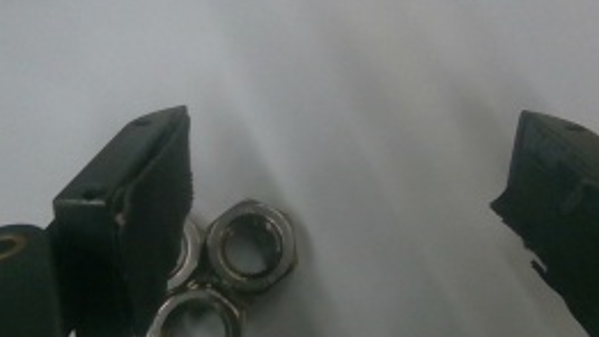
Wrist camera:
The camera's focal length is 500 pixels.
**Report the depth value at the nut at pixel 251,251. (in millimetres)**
128 millimetres

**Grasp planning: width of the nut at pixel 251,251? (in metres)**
0.022 metres

